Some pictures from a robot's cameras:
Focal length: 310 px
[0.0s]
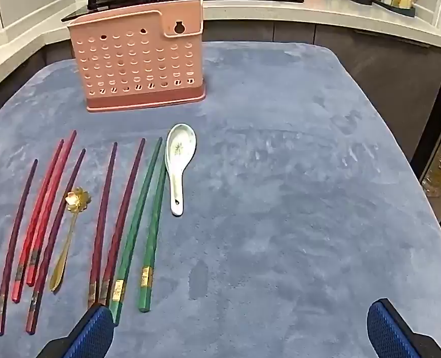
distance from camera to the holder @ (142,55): 40 cm.
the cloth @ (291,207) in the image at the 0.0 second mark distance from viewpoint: 30 cm.
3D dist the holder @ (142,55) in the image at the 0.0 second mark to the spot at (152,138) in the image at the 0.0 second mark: 12 cm.
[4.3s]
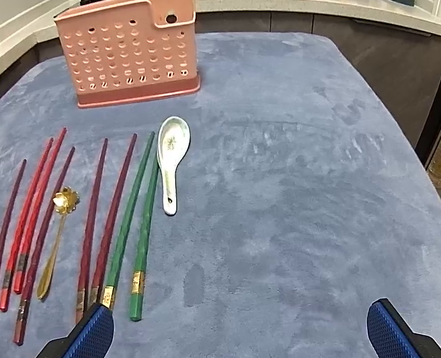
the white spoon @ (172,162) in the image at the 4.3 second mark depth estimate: 32 cm.
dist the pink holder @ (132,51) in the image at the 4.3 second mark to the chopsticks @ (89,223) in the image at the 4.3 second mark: 23 cm.
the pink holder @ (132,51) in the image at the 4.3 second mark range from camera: 38 cm.
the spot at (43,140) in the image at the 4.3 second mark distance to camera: 38 cm.
